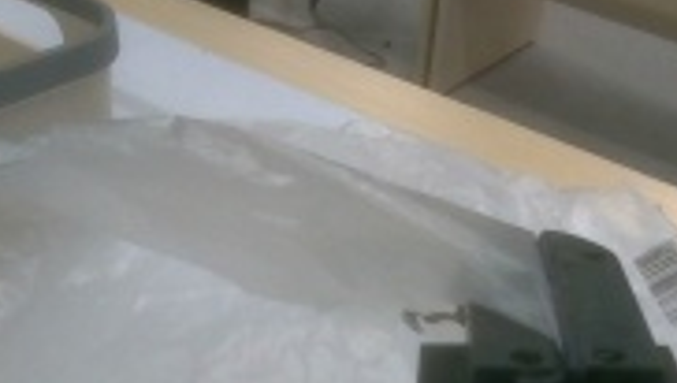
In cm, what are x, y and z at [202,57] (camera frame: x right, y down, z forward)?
(-8.7, -8.7, 55.9)

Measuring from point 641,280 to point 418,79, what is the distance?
5.730 feet

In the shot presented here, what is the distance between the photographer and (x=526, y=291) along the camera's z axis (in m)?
0.114

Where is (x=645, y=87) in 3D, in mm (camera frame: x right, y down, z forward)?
(878, -301, 2237)

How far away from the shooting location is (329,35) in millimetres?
2388

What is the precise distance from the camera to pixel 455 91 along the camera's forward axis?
2.106 meters

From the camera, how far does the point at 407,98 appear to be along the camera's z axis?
57.0cm

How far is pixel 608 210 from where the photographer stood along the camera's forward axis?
1.185 feet

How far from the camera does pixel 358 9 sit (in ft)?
8.408

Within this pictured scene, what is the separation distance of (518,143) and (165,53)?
0.240 m

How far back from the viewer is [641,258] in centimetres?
34.0

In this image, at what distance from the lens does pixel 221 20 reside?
656 millimetres

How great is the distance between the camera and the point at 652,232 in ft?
1.133

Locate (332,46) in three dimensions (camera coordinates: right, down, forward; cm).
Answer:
(-0.7, -40.1, 231.3)
